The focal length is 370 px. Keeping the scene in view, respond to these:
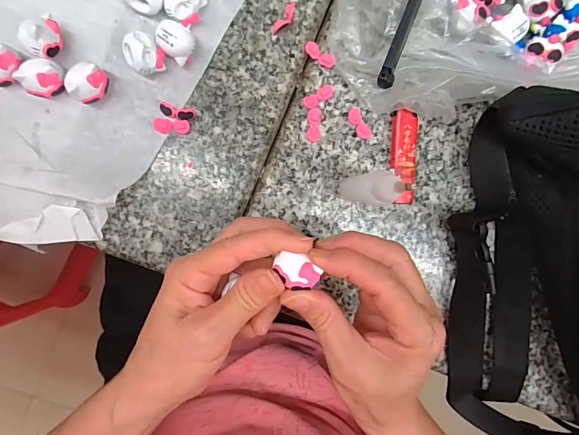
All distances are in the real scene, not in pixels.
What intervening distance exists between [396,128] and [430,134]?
0.03m

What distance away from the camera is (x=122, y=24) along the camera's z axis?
0.838 ft

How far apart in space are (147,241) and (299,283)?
0.425ft

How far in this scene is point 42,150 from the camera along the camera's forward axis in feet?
0.81

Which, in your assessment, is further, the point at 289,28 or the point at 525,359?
the point at 525,359

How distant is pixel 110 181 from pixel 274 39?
153 millimetres

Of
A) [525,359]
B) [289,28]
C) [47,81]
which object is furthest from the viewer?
[525,359]

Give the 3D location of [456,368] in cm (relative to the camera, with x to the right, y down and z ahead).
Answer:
(13.6, 12.3, 30.2)

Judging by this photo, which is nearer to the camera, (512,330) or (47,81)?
(47,81)

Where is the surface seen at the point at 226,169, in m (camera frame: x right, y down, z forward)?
(-0.046, -0.035, 0.271)

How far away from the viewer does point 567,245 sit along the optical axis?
0.26 meters

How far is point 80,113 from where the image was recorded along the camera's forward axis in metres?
0.25

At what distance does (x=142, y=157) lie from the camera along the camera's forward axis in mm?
261

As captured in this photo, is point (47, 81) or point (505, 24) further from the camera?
point (505, 24)

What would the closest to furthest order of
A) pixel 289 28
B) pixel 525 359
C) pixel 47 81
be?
1. pixel 47 81
2. pixel 289 28
3. pixel 525 359

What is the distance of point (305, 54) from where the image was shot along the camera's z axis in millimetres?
274

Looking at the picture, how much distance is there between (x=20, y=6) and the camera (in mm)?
245

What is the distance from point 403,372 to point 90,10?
0.30 m

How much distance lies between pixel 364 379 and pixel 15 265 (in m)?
1.07

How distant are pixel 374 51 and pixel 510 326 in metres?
0.24

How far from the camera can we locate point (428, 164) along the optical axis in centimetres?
29.2

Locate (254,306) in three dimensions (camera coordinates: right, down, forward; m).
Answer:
(-0.020, 0.050, 0.207)

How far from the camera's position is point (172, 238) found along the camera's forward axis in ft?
0.88
